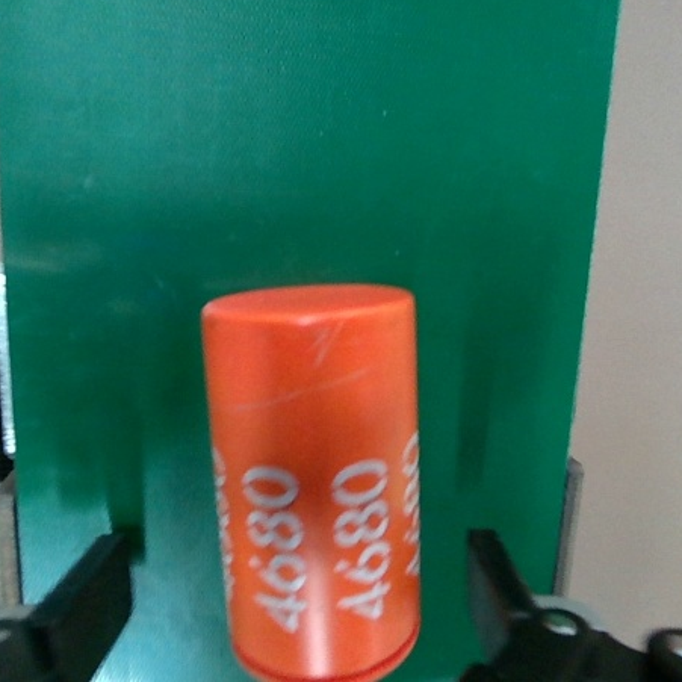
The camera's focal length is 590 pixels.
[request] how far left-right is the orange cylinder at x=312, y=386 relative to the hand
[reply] Right: 0.005 meters.
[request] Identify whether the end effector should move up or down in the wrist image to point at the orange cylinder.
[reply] Up.
